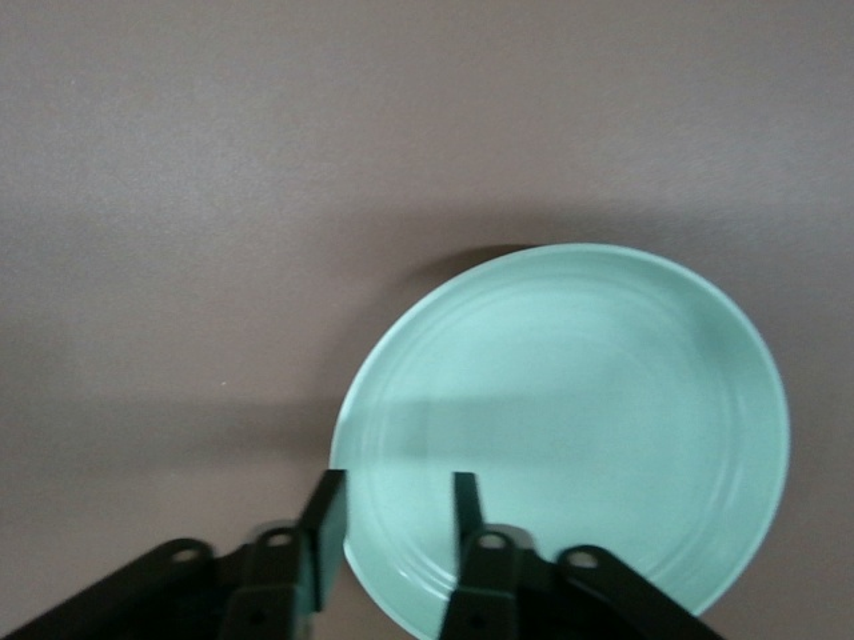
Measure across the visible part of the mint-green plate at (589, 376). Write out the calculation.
Physical size: about 19.4 cm
Opposite edges: (332, 457), (786, 414)
Size in the image = sqrt((786 - 332)^2 + (457 - 414)^2) = 456 px
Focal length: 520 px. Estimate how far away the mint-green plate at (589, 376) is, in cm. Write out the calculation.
Depth = focal length * physical size / size in the image = 520 * 19.4 / 456 = 22.1 cm
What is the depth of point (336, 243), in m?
0.220
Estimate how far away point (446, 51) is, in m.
0.207
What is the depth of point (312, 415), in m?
0.235
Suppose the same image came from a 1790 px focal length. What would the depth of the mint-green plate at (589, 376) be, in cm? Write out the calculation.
Depth = focal length * physical size / size in the image = 1790 * 19.4 / 456 = 76.2 cm
